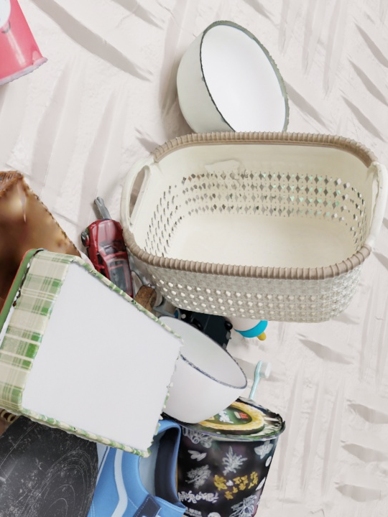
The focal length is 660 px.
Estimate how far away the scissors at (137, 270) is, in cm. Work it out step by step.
Edge pixels: (93, 200), (171, 316)
Physical size parallel to the image plane ≈ 15.2 cm
Size in pixels = √((171 - 93)² + (316 - 200)²) = 140 px
Distance from the camera = focal length · physical size / size in pixels = 660 · 15.2 / 140 = 71.7 cm
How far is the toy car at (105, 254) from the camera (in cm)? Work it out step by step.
Edge pixels: (110, 219), (128, 295)
Physical size parallel to the image plane ≈ 8.0 cm
Size in pixels = √((128 - 110)² + (295 - 219)²) = 78 px
Distance from the camera = focal length · physical size / size in pixels = 660 · 8.0 / 78 = 67.7 cm
